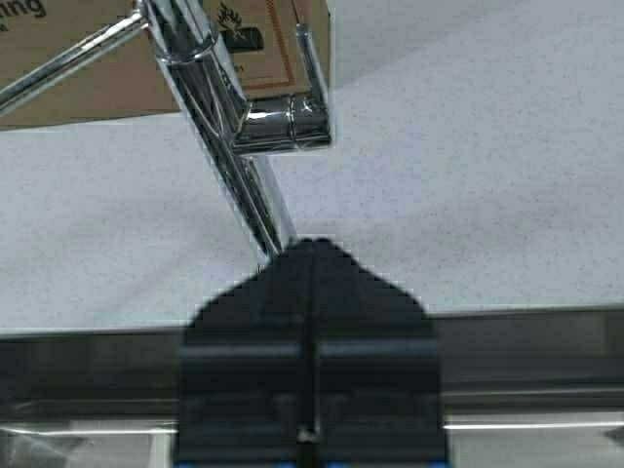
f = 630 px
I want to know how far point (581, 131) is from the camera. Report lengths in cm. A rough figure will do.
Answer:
59 cm
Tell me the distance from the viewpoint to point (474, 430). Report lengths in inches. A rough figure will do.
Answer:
25 in
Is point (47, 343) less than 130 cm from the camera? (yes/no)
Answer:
yes
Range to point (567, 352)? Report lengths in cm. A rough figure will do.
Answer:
56 cm
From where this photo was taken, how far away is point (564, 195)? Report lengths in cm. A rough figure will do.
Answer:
55 cm
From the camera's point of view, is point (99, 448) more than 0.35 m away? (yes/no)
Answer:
yes
